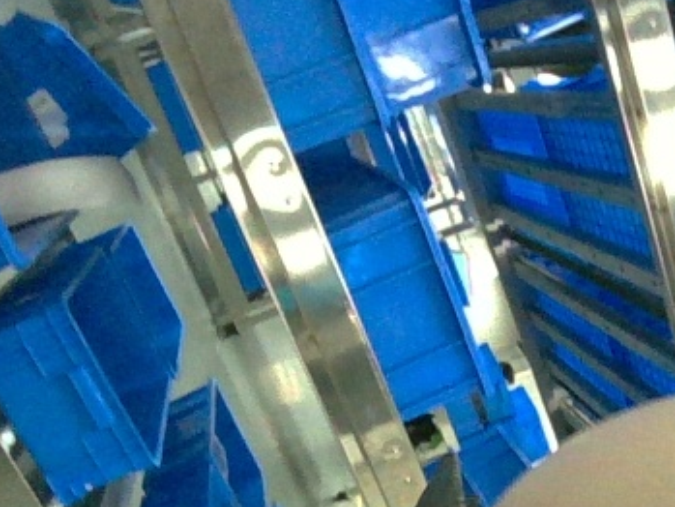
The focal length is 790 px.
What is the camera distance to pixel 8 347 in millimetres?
1238

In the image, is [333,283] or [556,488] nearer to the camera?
[556,488]

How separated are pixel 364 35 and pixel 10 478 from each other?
807mm

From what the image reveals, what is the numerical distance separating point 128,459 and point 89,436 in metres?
0.072

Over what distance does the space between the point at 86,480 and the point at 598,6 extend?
1.081 m

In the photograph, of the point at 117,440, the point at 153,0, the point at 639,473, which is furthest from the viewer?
the point at 117,440

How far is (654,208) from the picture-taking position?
1.134 meters

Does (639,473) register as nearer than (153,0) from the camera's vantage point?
Yes

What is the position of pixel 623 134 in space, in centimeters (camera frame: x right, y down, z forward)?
(42.6, -17.8, 111.9)

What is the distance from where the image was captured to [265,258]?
1.052m

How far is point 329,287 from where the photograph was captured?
1.087m

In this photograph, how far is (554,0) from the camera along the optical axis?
1241mm

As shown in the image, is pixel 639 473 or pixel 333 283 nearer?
pixel 639 473

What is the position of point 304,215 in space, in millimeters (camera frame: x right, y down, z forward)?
(-41, -48, 1047)

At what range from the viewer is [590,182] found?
1358mm

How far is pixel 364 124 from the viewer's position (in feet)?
3.285

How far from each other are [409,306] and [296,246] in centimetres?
20.0

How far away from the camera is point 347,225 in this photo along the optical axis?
113.1 centimetres

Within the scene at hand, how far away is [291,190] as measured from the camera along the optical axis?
1.042 m

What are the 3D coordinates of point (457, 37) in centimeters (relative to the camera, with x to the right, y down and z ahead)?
(17.0, -30.3, 109.2)

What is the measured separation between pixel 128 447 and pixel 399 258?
1.864 feet

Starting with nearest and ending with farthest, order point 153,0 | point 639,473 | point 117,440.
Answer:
point 639,473
point 153,0
point 117,440

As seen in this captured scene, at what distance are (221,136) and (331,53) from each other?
0.190 m
